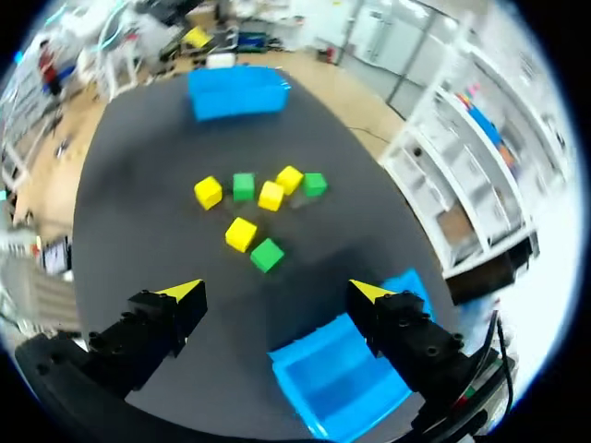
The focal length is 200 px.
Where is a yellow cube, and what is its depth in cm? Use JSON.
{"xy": [241, 233], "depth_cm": 24.2}
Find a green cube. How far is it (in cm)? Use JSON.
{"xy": [268, 254], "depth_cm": 23.3}
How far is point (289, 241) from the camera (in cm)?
28.2
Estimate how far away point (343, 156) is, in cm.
39.9
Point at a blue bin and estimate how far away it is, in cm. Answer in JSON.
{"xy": [238, 89], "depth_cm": 34.4}
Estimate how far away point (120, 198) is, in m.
0.25
